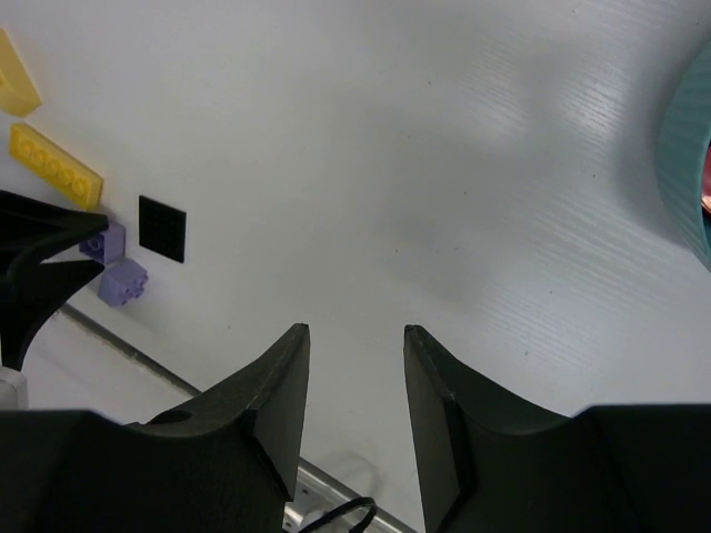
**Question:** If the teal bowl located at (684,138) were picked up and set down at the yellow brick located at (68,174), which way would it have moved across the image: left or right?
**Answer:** left

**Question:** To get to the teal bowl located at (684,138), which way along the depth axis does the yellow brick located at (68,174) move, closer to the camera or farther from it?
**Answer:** closer

